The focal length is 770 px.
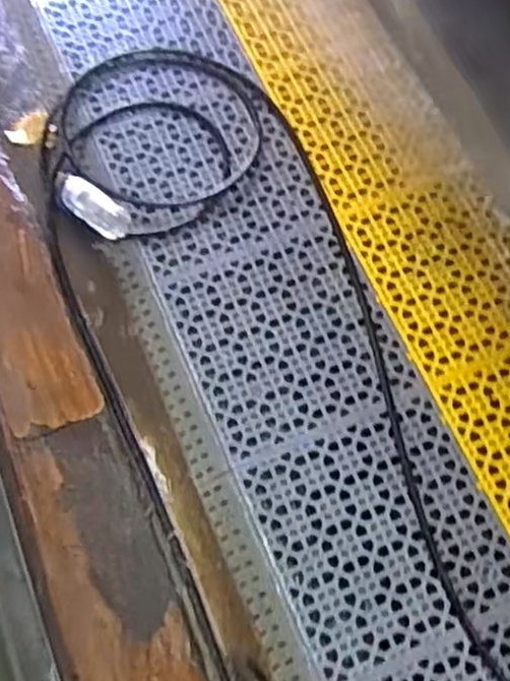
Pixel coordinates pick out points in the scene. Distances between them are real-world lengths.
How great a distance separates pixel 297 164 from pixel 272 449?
0.57m

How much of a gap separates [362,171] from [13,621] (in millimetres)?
1028

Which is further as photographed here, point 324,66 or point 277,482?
point 324,66

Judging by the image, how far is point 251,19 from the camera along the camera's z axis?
61.88 inches

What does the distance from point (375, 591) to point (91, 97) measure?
1057 millimetres

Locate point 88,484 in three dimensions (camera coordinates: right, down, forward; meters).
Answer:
(-0.296, 0.256, 1.373)

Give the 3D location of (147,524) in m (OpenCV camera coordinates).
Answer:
(-0.188, 0.323, 1.355)

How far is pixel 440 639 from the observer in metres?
1.29

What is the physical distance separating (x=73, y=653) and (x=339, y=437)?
0.58m

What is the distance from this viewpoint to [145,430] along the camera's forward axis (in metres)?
1.41

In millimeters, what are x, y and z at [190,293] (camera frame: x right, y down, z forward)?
(-123, -91, 1465)

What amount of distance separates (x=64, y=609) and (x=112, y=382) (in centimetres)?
39.5

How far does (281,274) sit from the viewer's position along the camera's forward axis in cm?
147.9

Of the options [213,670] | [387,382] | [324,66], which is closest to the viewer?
[213,670]

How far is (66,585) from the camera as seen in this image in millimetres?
1317

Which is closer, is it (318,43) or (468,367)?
(468,367)

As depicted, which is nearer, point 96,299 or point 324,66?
point 96,299

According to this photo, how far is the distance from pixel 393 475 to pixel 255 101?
78.4 centimetres

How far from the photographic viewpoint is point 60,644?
1289 mm

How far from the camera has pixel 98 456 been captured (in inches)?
54.86

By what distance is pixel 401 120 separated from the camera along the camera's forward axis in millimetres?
1567

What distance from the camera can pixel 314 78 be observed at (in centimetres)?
157.6

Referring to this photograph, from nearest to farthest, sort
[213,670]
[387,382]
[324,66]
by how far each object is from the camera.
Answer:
[213,670], [387,382], [324,66]
